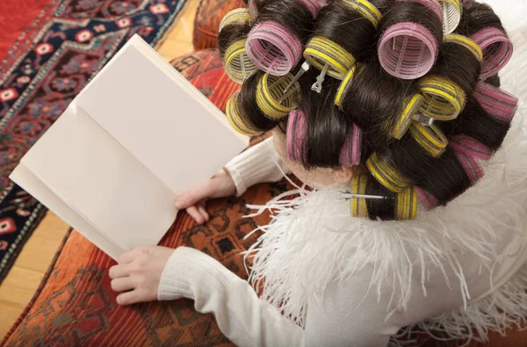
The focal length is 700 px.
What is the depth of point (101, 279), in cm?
90.8
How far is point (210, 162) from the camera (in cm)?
94.1
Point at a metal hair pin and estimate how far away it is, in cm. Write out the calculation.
Pixel: (357, 196)
Edge pixels: (336, 195), (393, 198)
Apparent size = √((393 − 336)² + (198 − 195)²) = 57 px
Physical size ≈ 5.6 cm
Distance = focal length × physical size / apparent size = 700 × 5.6 / 57 = 68.8 cm
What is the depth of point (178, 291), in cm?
86.8
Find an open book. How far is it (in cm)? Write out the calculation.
Pixel: (128, 151)
Edge pixels: (56, 213), (197, 90)
Apparent size = √((197 − 56)² + (213 − 90)²) = 187 px
Physical size ≈ 24.1 cm
Distance = focal length × physical size / apparent size = 700 × 24.1 / 187 = 90.2 cm
